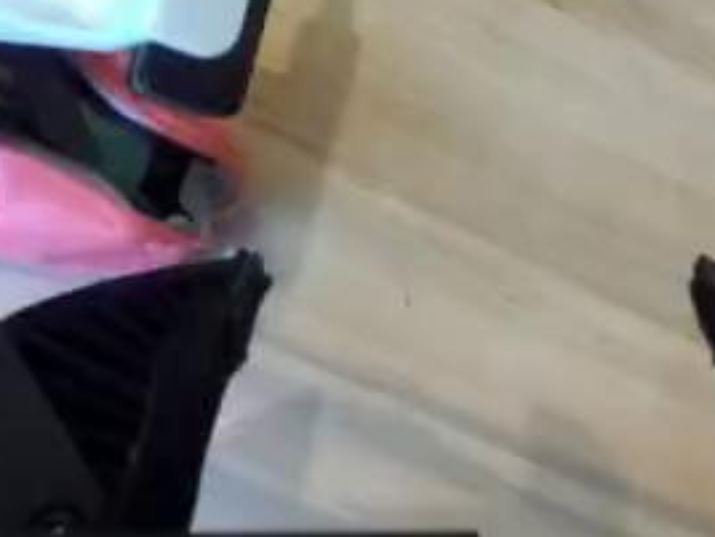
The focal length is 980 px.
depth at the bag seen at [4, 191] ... 0.372 metres.
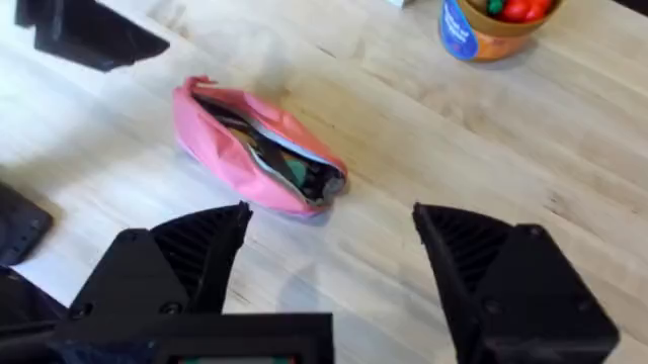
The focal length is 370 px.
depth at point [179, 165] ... 0.480 metres.
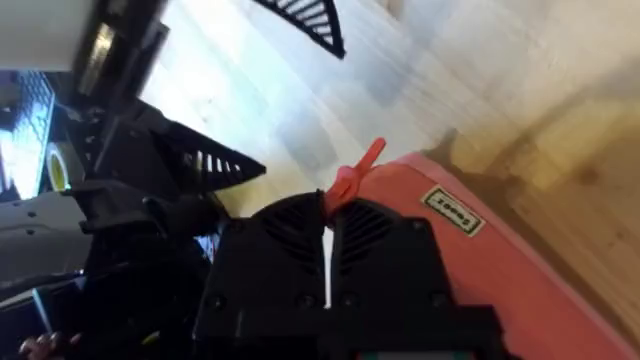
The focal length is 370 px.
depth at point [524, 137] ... 0.235 metres.
